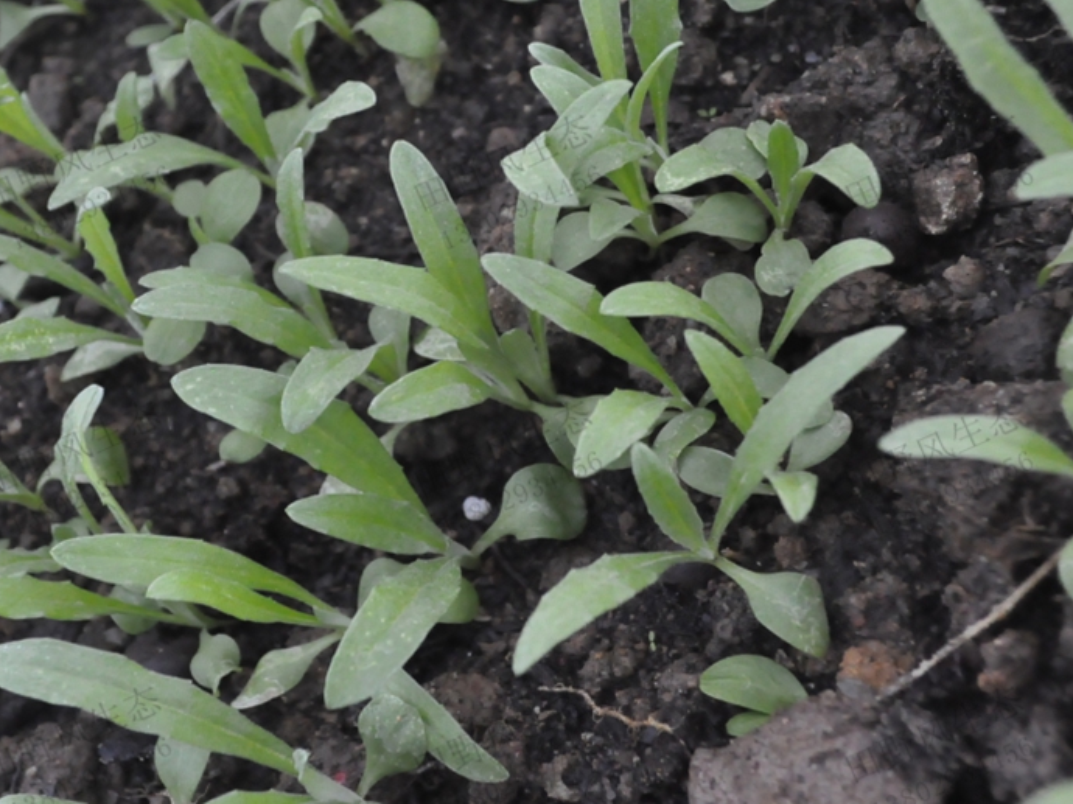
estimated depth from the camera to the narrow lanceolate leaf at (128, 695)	20.1 cm
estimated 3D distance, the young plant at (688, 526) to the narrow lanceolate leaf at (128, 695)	6.3 cm
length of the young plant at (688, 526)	5.1 cm
